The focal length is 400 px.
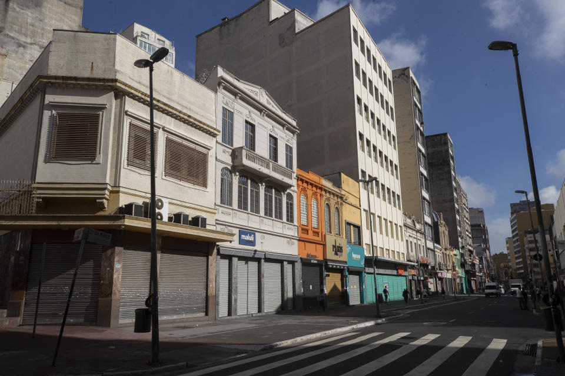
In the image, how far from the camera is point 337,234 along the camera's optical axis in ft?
113

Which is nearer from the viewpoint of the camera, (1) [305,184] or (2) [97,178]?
(2) [97,178]

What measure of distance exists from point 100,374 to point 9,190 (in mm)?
11953

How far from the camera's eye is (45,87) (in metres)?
17.1

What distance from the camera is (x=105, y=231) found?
16234 mm

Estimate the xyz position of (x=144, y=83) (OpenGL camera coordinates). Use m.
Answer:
(-6.49, 4.91, -18.97)

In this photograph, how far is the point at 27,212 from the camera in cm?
1579

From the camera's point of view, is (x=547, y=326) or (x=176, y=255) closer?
(x=547, y=326)

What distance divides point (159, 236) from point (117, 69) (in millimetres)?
7605

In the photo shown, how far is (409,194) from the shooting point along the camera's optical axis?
59.9 m

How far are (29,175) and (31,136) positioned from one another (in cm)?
189

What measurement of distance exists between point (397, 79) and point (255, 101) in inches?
1768

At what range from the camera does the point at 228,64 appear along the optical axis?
46281 millimetres

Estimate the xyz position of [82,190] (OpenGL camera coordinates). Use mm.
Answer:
(-8044, -83, -16250)

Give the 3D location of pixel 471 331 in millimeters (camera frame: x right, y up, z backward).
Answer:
(6705, -5100, -14305)

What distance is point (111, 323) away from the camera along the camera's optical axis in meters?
15.4

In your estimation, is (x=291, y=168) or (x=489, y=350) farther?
(x=291, y=168)

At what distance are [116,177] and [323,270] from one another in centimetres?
1863

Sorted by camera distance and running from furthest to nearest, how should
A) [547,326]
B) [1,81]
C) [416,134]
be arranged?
[416,134], [1,81], [547,326]

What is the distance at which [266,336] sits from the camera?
13.5 metres

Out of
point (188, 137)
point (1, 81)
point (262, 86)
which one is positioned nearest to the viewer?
point (188, 137)

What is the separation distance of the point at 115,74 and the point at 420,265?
165ft

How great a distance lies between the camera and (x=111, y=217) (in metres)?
15.7
